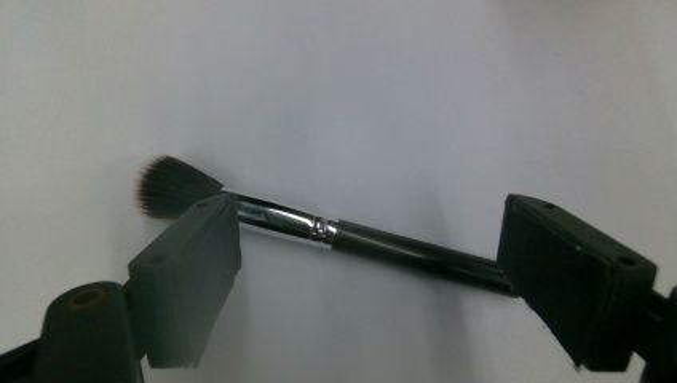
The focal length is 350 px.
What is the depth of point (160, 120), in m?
0.148
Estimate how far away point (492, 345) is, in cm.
13.0
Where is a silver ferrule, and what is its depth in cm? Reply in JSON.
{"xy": [262, 214], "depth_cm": 13.1}
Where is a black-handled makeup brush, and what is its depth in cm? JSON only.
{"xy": [174, 185], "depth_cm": 12.3}
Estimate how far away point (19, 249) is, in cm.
14.0
